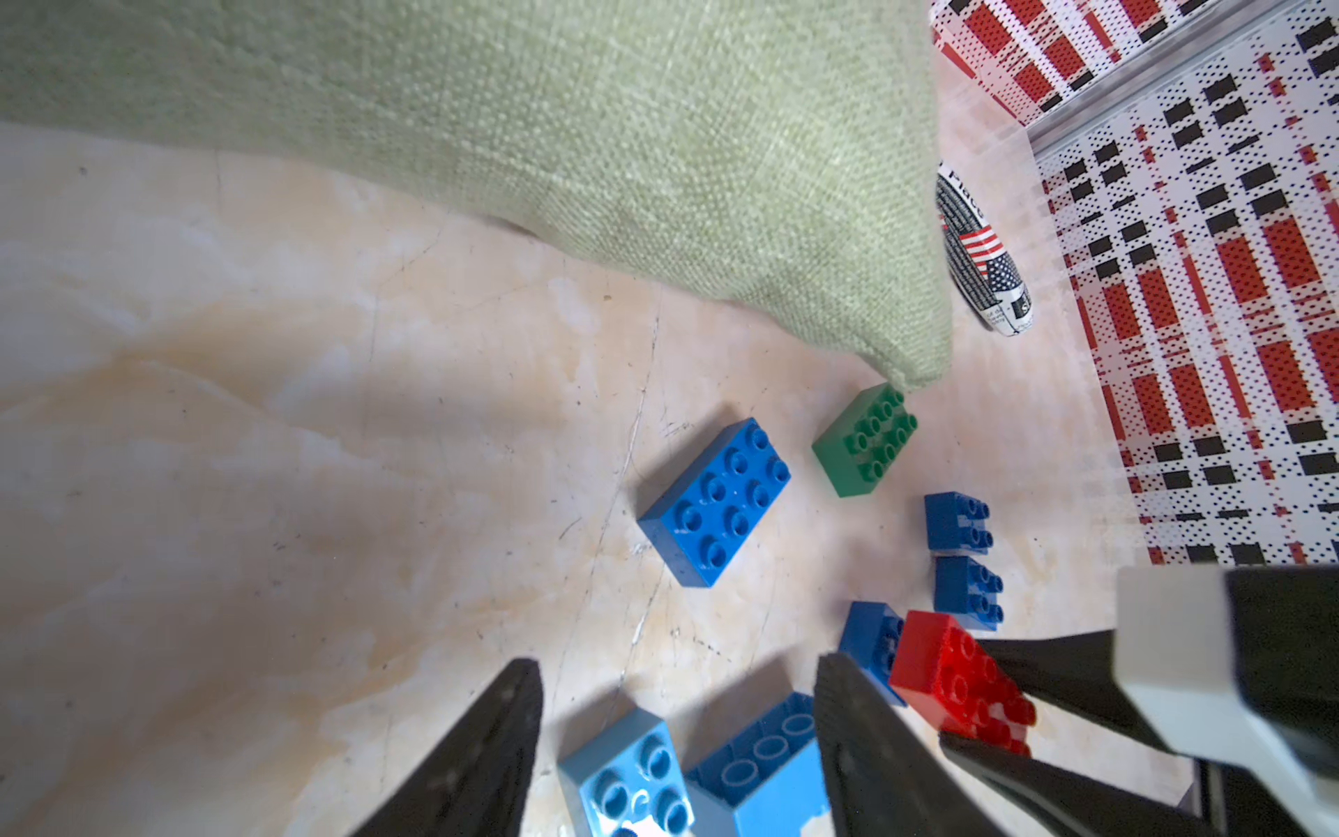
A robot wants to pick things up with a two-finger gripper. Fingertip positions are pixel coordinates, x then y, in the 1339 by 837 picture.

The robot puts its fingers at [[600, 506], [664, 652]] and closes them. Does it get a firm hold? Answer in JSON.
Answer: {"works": false, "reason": "misses"}

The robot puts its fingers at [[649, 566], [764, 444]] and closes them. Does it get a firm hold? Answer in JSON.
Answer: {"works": true}

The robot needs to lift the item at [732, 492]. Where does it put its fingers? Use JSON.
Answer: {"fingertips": [[676, 444], [748, 550]]}

